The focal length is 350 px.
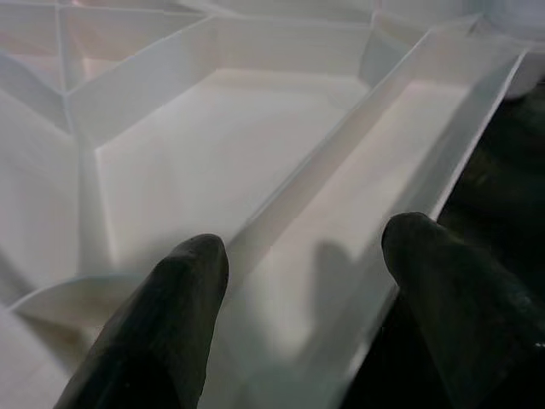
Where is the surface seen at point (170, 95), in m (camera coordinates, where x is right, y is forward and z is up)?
(-0.066, 0.224, 0.071)

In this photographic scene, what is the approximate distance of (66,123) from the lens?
0.19 m

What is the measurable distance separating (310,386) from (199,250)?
2.35 inches

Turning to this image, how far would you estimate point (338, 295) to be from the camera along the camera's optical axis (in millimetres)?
134

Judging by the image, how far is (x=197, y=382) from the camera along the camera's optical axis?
72 millimetres

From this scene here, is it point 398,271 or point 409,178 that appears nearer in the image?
point 398,271

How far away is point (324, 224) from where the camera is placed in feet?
0.52

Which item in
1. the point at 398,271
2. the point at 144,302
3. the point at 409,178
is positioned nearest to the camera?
the point at 144,302

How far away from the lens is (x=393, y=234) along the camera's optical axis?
9.7cm

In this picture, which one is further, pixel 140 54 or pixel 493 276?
pixel 140 54

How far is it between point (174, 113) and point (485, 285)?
0.672 feet

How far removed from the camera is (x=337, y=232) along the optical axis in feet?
0.51

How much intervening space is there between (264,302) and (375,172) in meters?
0.09

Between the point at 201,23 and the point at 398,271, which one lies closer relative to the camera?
the point at 398,271

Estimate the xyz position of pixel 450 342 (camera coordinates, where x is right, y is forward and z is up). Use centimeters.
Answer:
(3.6, 6.9, -2.8)

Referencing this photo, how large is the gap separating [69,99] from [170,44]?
69 mm

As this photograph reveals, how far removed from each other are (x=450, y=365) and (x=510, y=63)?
199 millimetres

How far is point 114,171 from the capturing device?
189 millimetres

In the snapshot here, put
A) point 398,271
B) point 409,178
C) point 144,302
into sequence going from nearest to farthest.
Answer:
point 144,302
point 398,271
point 409,178

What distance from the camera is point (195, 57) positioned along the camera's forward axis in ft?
0.76

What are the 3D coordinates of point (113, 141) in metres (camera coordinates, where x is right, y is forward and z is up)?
(-0.094, 0.206, 0.038)

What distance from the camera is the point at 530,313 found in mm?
58

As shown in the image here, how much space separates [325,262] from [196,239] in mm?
68
